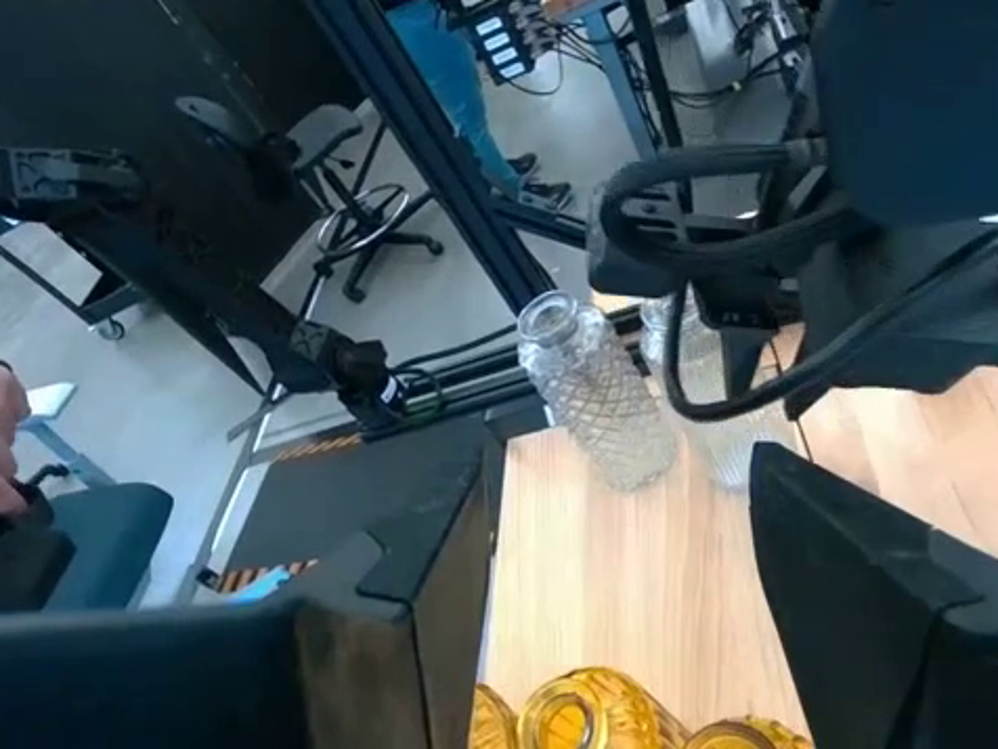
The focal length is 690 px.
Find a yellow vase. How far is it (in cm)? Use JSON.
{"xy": [590, 710], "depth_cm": 26.8}
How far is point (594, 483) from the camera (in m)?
0.444
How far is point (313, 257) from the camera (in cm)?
309.0
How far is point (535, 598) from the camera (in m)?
0.406
